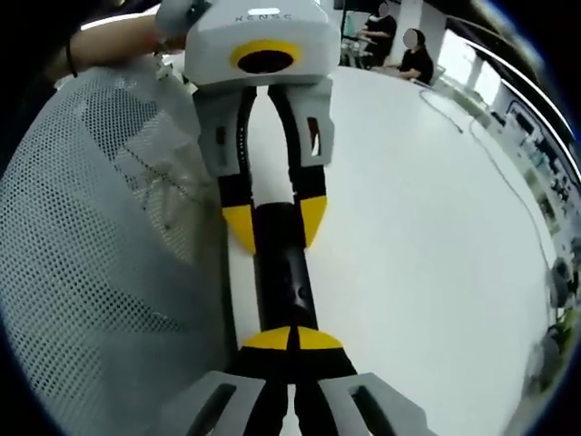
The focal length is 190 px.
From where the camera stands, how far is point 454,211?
194mm

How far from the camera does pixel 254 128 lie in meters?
0.259

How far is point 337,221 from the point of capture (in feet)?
0.595

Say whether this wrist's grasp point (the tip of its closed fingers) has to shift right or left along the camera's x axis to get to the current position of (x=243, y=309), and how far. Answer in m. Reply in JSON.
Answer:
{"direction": "left", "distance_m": 0.049}

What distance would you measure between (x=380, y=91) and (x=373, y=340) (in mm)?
601

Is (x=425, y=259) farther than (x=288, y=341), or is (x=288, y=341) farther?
(x=425, y=259)

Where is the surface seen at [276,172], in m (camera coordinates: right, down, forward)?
(-0.017, -0.071, 0.211)

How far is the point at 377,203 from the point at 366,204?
0.55 inches

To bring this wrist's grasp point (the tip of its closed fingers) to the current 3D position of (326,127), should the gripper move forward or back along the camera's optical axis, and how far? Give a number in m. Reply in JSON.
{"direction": "back", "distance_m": 0.019}

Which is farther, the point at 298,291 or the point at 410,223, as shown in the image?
the point at 410,223

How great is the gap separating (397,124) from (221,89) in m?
0.348

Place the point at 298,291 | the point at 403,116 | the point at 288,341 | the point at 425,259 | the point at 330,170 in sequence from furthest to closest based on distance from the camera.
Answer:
the point at 403,116 → the point at 330,170 → the point at 425,259 → the point at 298,291 → the point at 288,341

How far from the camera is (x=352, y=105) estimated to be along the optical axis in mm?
315

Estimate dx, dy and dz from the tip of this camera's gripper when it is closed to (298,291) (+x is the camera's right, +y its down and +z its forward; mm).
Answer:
(-7, -15, 6)

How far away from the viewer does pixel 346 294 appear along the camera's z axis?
14.9 centimetres

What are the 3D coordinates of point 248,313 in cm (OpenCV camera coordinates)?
(-3.4, 6.3, 14.1)

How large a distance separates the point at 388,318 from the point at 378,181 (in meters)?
0.155

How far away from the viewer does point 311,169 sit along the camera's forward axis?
12.2cm

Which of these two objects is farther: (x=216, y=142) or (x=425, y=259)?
(x=425, y=259)

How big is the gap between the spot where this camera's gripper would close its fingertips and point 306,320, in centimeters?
0.6

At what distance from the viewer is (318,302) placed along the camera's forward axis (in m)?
0.146

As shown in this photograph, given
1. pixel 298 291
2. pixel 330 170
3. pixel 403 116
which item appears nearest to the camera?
pixel 298 291

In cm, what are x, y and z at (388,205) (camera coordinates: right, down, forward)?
(10.8, -3.2, 19.2)

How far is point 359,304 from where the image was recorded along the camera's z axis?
144 mm

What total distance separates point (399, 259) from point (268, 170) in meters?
0.171

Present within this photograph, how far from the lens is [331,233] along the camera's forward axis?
175mm
